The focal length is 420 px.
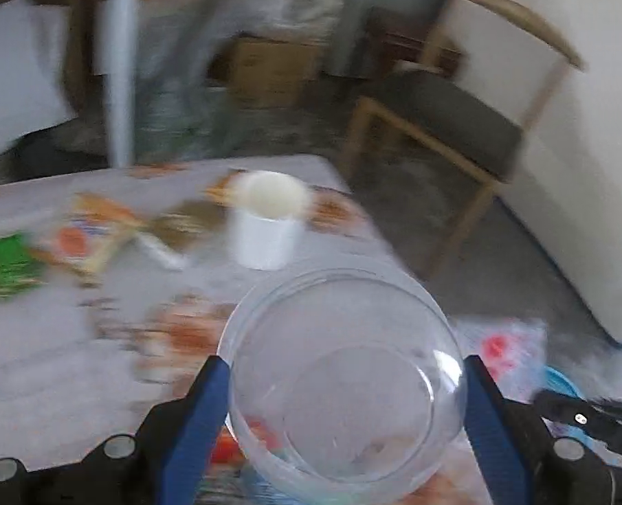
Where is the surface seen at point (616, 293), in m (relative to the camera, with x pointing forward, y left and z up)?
(1.120, -1.002, -0.131)

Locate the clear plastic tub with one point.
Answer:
(341, 384)

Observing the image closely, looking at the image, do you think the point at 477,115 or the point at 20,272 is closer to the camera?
the point at 20,272

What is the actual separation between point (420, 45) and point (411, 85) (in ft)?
1.086

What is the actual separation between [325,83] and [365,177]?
25.02 inches

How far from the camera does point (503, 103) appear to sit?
1386 millimetres

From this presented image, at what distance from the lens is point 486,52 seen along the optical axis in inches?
54.96

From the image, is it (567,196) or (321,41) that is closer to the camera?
(567,196)

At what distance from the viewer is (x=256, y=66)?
4.484 feet

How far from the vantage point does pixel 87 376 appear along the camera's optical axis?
314mm

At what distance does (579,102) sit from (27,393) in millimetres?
1526

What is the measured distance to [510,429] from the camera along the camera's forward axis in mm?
86

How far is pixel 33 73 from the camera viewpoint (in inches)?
39.47

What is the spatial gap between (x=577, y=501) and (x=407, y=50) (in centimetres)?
140.7

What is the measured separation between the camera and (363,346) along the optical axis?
117 millimetres

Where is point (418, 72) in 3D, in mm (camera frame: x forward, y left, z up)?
(1099, -300, 516)

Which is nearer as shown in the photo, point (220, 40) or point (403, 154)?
point (220, 40)

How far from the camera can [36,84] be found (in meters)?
1.027
